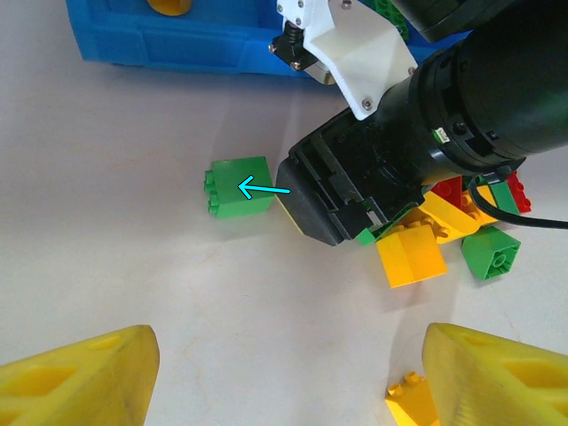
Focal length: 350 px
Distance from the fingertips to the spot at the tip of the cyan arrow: 15.5 centimetres.
